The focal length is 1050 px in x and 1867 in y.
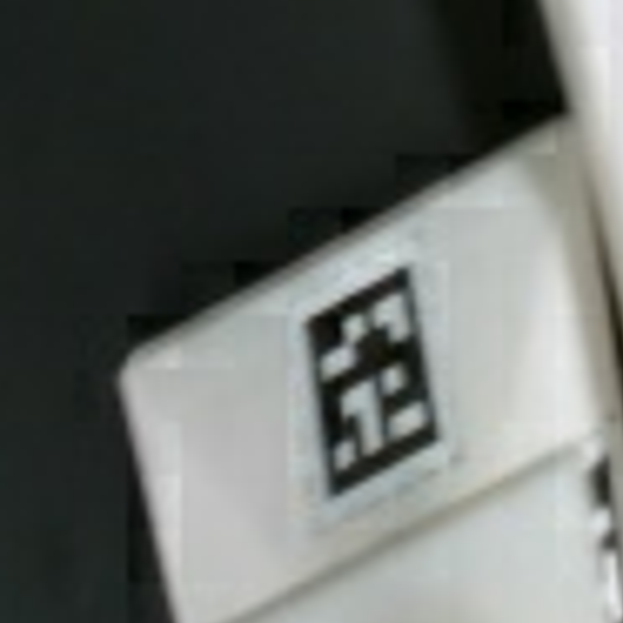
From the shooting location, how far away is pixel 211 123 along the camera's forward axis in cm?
20.0

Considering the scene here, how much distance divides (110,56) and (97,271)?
2.3 cm

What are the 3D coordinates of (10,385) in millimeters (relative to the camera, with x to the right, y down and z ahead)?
(-57, 8, 206)

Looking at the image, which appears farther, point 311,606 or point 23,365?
point 23,365

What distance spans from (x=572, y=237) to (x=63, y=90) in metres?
0.09

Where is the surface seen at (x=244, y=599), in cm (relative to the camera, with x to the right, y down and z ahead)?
(-1.2, 2.9, 18.9)

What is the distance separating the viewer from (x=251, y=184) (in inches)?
7.89

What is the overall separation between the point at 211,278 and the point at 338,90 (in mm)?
31

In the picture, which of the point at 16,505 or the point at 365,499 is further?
the point at 16,505

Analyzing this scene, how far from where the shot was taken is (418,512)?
18.7 cm

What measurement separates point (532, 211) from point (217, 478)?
0.06 metres

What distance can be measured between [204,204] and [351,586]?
50 millimetres

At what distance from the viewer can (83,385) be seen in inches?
8.10

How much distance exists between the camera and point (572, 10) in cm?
16.9

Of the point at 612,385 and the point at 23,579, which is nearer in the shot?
the point at 612,385

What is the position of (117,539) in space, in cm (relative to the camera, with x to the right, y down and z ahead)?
(-3.8, 2.5, 20.9)

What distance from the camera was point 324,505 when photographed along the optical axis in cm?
18.7

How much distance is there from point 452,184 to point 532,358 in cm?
2.4

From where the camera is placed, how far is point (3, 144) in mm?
201

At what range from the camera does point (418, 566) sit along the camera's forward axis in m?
0.18

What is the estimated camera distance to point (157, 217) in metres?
0.20
